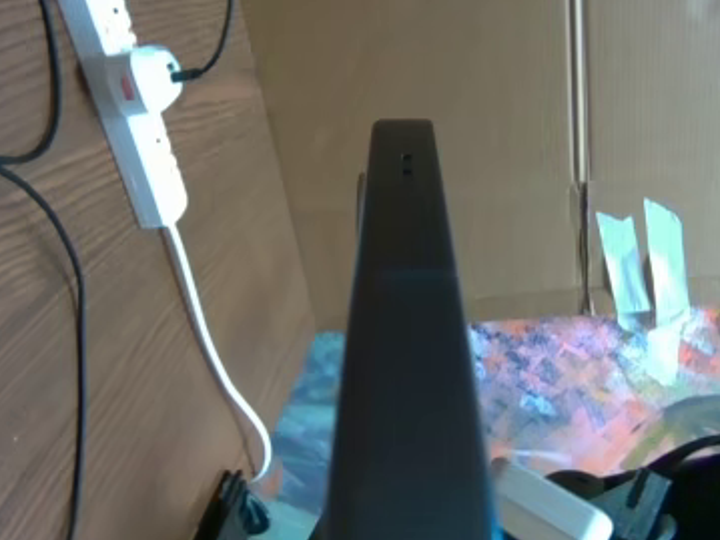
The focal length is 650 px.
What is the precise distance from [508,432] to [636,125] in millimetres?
570

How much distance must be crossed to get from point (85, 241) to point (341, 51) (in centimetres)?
50.6

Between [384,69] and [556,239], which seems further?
[556,239]

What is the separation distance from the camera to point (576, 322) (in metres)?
1.026

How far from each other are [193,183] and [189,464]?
289 millimetres

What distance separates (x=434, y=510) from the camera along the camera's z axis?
0.215ft

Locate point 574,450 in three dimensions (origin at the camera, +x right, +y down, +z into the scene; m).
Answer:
(0.386, 0.325, 1.136)

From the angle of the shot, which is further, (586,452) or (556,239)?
(586,452)

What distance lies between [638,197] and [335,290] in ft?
1.590

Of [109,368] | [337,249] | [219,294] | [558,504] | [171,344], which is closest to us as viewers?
[558,504]

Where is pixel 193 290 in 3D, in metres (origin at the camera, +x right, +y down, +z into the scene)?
(-0.164, 0.020, 0.665)

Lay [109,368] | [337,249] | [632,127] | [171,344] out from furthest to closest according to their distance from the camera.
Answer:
[337,249], [632,127], [171,344], [109,368]

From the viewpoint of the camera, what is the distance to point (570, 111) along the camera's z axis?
88.3 centimetres

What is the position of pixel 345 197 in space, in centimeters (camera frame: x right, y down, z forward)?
(-1.9, -10.8, 99.4)

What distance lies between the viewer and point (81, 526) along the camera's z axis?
0.485 meters

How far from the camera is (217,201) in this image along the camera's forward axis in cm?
76.4

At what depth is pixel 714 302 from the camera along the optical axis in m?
0.968

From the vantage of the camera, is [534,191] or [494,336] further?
[494,336]

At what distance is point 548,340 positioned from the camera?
1.048m

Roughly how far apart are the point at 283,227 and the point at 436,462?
3.009 ft

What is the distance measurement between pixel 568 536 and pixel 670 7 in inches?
32.45

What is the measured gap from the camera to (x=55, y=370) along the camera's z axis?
477mm

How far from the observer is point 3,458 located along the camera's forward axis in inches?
16.64
